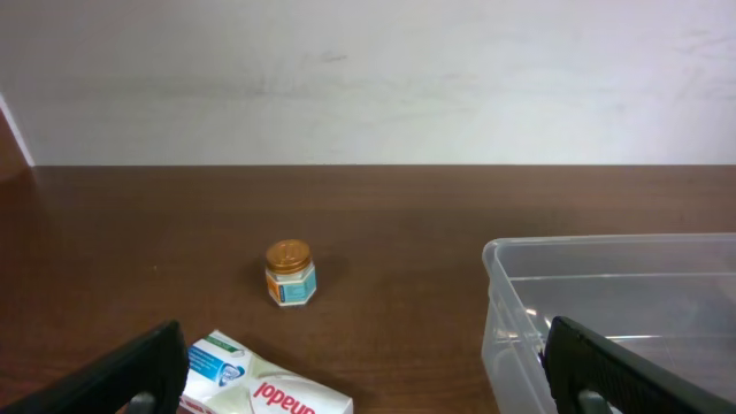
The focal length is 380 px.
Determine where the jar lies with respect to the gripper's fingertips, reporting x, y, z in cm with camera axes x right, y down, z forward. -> -6.7, 1.7, 22.8
